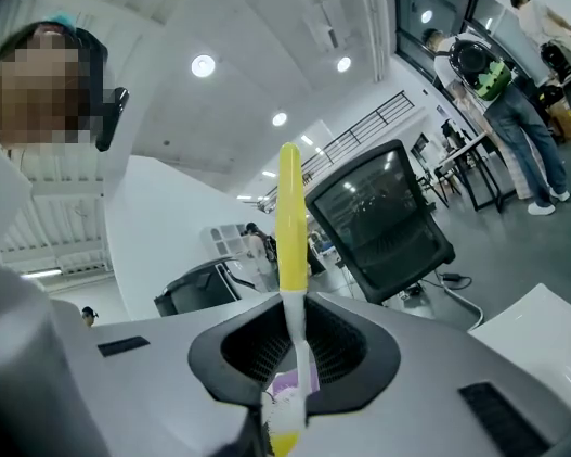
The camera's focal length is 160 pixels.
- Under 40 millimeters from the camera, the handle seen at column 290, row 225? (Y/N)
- N.
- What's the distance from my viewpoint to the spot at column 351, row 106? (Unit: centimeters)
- Approx. 459.5 centimeters.
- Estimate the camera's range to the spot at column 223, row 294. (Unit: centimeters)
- Approx. 127.8 centimeters.
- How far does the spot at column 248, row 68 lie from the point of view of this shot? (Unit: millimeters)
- Approx. 3135 millimeters.
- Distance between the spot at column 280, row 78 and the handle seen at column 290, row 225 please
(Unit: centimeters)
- Approx. 566.9 centimeters.
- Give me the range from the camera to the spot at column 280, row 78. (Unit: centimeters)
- Approx. 369.2 centimeters.
